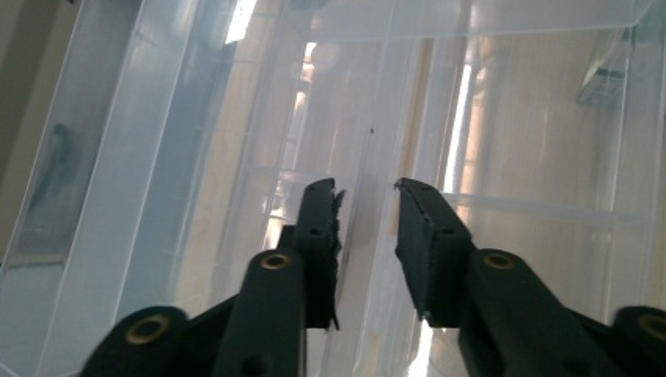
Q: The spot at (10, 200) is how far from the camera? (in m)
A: The spot at (10, 200) sits about 0.963 m away.
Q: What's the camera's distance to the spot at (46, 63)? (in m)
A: I'd estimate 0.995 m.
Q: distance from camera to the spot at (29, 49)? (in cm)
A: Roughly 95.7 cm.
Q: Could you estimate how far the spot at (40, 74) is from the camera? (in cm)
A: It's about 98.6 cm away.
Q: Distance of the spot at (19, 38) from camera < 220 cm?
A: yes
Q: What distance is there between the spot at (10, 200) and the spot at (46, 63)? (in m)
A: Roughly 0.409 m in a straight line.
